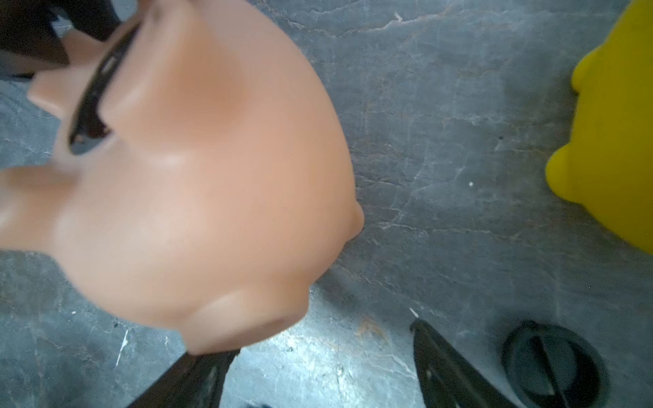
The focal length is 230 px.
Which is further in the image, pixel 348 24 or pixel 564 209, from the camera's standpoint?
pixel 348 24

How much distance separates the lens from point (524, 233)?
115 millimetres

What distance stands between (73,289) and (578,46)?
37.5 cm

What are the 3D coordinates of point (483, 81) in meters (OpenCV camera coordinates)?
(0.092, -0.063, 0.127)

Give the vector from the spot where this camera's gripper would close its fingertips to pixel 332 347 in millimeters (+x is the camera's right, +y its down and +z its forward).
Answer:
(7, 28, 37)

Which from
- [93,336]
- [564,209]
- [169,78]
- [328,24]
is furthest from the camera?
[93,336]

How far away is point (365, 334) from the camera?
0.423 feet

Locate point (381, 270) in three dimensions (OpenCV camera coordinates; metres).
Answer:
(0.036, 0.036, 0.130)

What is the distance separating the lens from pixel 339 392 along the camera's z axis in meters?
0.129

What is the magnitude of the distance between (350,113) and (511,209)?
0.331ft

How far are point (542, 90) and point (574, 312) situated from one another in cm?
10.4

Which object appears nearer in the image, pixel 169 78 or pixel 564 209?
pixel 169 78

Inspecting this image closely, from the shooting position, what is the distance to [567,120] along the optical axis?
4.54 inches

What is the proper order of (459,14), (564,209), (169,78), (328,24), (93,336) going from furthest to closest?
(93,336), (328,24), (459,14), (564,209), (169,78)

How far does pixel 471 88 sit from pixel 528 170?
0.166ft

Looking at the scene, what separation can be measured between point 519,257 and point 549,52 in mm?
102

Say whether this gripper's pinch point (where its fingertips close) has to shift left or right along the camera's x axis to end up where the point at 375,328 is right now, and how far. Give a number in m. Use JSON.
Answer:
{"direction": "right", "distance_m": 0.031}

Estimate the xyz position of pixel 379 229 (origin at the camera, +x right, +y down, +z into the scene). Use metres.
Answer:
(0.035, 0.014, 0.133)

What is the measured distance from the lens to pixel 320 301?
0.450 feet

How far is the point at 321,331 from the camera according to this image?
0.135 meters

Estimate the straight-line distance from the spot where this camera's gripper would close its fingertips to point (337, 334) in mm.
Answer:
44

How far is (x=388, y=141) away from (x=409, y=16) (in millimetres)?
75

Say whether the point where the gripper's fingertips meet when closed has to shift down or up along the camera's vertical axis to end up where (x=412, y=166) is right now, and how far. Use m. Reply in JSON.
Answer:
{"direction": "up", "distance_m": 0.071}

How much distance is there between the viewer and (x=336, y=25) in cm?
15.5

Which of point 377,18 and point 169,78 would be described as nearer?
point 169,78

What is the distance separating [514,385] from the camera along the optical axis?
0.341ft

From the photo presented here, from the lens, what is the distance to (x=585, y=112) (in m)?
0.089
